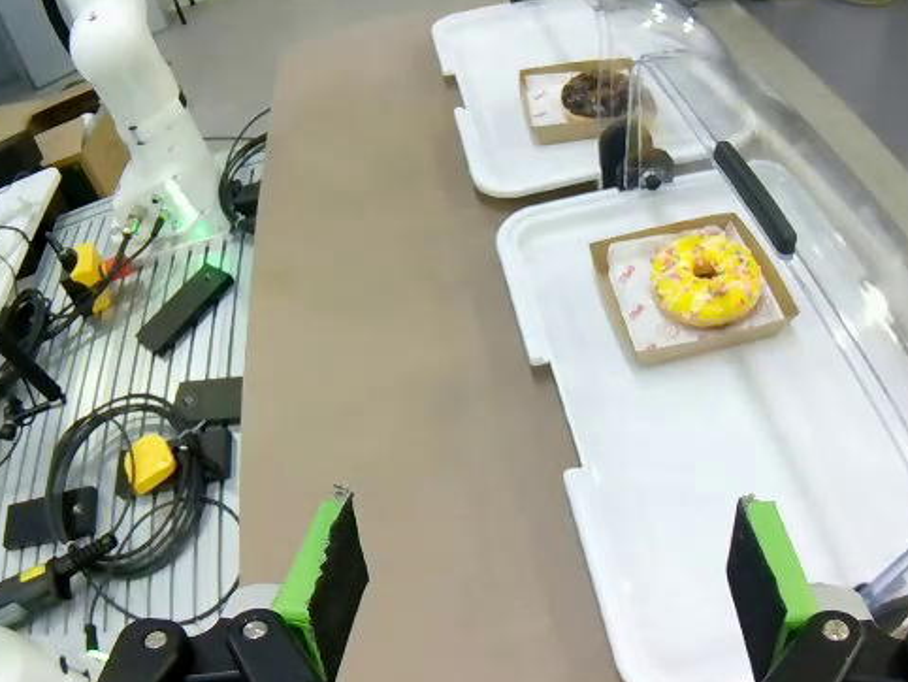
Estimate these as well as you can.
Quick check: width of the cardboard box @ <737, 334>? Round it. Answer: 0.15 meters
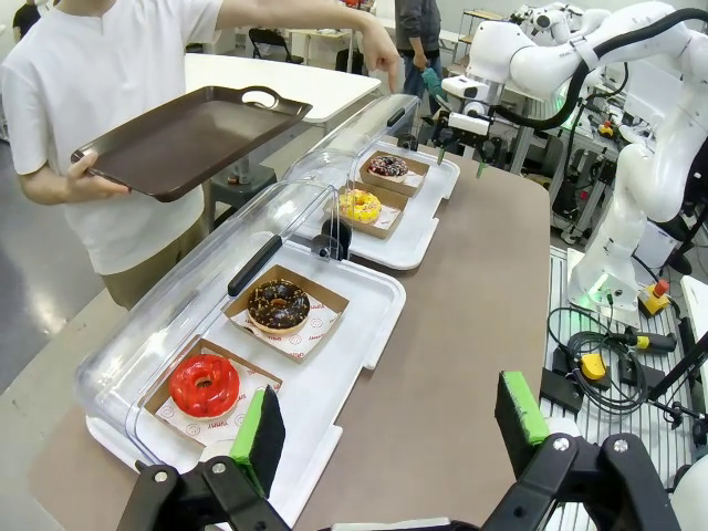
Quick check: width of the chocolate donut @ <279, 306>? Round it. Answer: 0.09 meters
